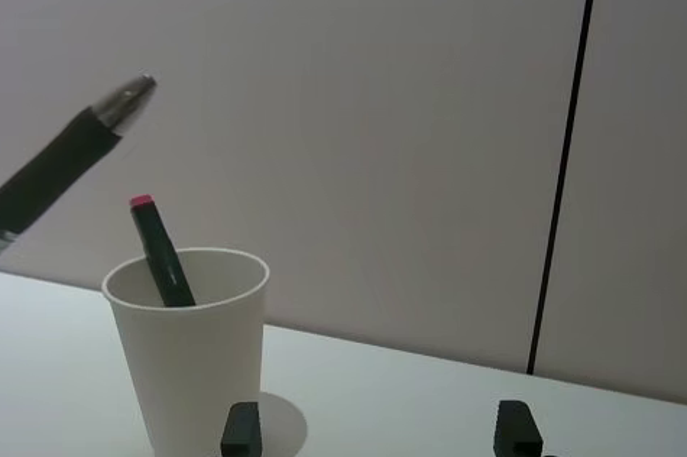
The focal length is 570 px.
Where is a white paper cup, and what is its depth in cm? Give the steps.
Position in the image: (193, 356)
Edge pixels: (131, 372), (262, 331)
Size in the image = sqrt((262 - 131)^2 + (372 - 331)^2) = 137 px
Real size ≈ 7.1 cm
Distance = focal length * real size / size in the image = 570 * 7.1 / 137 = 29.5 cm
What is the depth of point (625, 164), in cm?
36.3
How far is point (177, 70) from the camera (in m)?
0.452
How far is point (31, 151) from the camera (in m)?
0.540
